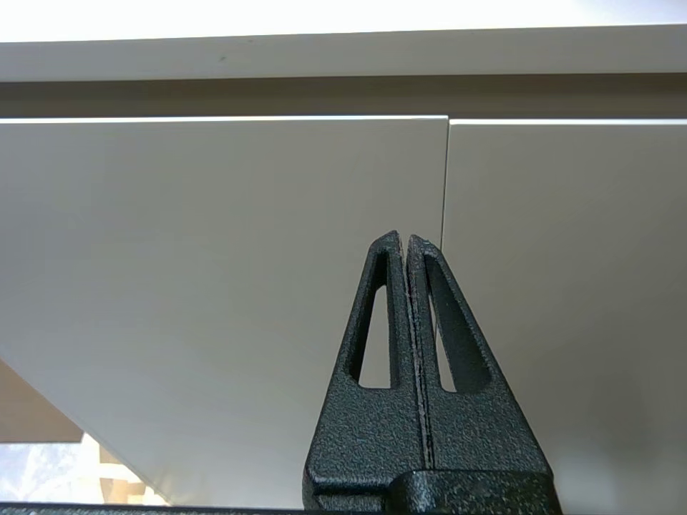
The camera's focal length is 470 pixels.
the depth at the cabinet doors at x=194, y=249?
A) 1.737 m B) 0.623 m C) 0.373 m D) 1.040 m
C)
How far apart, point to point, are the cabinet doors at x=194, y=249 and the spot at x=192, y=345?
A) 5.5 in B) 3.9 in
A)
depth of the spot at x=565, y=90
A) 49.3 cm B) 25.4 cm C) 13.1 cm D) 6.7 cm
B)
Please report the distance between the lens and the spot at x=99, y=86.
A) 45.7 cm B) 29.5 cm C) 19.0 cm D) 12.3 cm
B)
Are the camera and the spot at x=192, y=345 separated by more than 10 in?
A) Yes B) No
A)
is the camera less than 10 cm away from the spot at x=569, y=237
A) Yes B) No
B)
